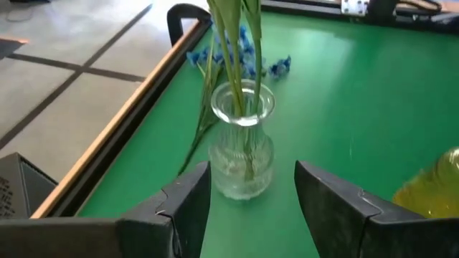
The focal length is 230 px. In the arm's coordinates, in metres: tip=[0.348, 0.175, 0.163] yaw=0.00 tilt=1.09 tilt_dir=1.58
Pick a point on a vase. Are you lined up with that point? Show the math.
Vase: at (243, 144)
Where the gripper would land if lowered vertically: below the image
Gap right in the image ≈ -0.002 m
Gap up in the image ≈ 0.069 m
Image right, in the arm's axes = (cos(yaw), sin(yaw)) = (cos(0.00), sin(0.00)) = (1.000, 0.000)
Image up, in the arm's axes = (-sin(yaw), cos(yaw)) = (0.000, 1.000)
Move = gap right * image right + gap up * image up = -0.002 * (1.000, 0.000) + 0.069 * (0.000, 1.000) = (-0.002, 0.069) m
Target = tip + move = (0.348, 0.175) + (-0.002, 0.069) = (0.346, 0.244) m
Distance to move = sqrt((-0.002)^2 + 0.069^2) = 0.069 m
Lined up (within 0.02 m)? 0.069 >= 0.02, so no
